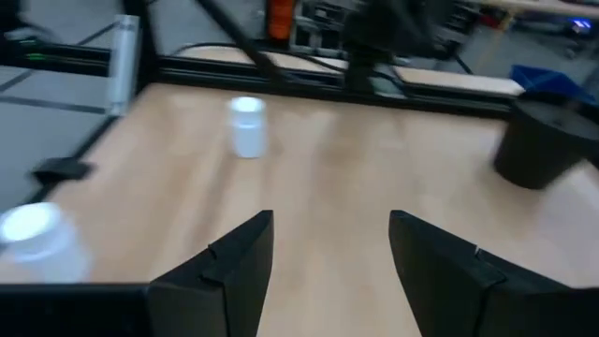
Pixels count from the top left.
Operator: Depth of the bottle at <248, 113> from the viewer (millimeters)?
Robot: 361 millimeters.
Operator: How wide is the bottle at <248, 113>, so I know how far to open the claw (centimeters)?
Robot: 4.2 centimeters.
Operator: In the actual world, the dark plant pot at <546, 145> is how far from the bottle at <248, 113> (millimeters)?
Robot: 357 millimeters.
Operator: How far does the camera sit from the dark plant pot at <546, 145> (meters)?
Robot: 0.358 meters.
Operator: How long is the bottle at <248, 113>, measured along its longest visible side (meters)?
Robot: 0.078 meters.
